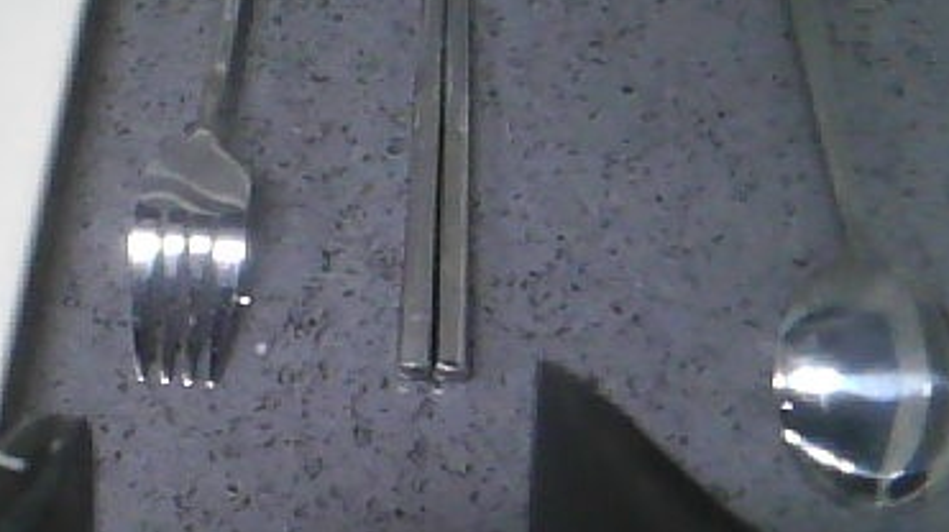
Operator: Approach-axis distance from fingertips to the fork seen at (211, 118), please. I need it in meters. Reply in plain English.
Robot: 0.168m along the approach axis.
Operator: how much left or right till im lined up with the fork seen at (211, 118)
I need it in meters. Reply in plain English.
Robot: 0.023m to the left to line up with the fork seen at (211, 118).
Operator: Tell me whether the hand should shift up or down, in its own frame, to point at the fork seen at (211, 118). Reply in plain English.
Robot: In the end effector's frame, pointing straight at the fork seen at (211, 118) requires the gripper to move down.
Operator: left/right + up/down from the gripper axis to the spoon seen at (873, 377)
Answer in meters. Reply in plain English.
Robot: To line the gripper up with the spoon seen at (873, 377) in its own frame, it should move 0.108m to the right and 0.056m down.
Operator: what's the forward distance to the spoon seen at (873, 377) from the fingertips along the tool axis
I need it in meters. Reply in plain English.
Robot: About 0.118m.
